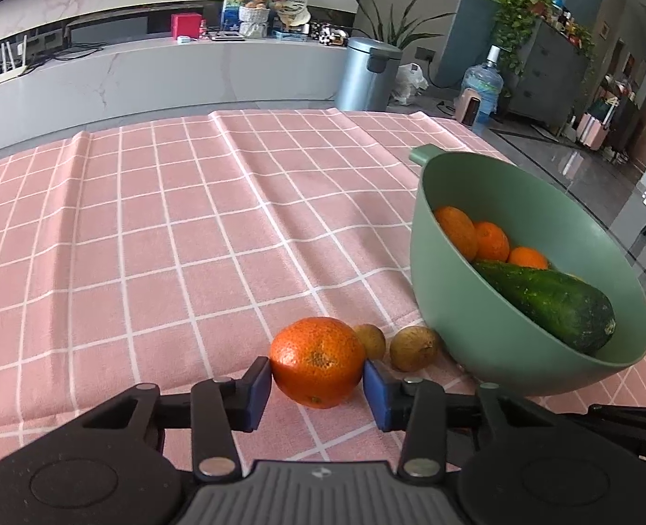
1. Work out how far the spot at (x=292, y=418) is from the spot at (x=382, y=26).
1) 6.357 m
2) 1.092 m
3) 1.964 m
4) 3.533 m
3)
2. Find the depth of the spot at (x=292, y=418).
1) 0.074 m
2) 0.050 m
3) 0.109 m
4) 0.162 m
4)
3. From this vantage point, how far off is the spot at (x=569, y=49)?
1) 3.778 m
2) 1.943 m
2)
